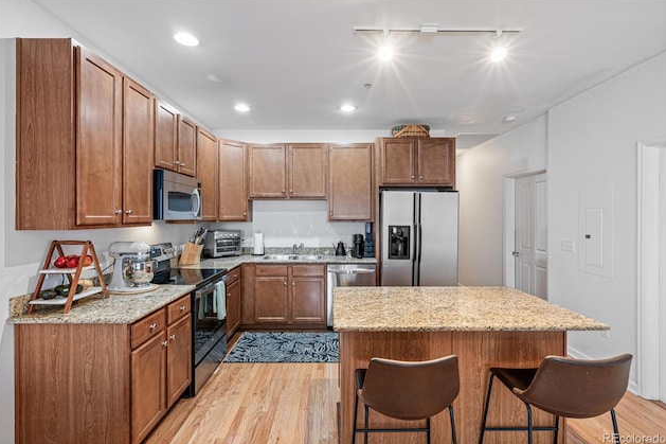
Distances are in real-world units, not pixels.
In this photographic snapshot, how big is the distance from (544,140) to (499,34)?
226 cm

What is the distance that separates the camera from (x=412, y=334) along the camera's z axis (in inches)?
71.7

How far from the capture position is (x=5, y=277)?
1.77m

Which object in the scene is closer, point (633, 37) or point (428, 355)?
point (428, 355)

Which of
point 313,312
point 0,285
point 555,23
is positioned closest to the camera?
point 0,285

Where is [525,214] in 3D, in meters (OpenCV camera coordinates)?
(2.65, -0.10, 4.50)

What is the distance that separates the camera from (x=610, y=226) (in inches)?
115

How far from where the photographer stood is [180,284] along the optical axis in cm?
265

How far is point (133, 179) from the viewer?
2.33 meters

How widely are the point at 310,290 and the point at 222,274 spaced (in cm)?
118

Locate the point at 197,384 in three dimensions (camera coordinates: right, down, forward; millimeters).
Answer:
(-1111, 1327, 2680)

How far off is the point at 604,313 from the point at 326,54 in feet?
10.9

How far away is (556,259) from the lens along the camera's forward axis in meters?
3.61

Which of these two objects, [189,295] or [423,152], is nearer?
[189,295]

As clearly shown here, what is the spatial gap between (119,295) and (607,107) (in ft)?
14.2

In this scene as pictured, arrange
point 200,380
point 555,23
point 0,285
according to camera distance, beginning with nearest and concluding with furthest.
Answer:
point 0,285
point 555,23
point 200,380

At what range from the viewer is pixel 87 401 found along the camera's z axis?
5.90 ft

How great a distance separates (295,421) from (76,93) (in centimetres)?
248

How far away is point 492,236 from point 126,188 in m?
4.88

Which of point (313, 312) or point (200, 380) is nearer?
point (200, 380)

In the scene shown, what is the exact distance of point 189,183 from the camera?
3.15 m

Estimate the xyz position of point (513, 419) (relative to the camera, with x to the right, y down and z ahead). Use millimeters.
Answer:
(1019, 1115, 1854)

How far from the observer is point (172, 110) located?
2.89 m
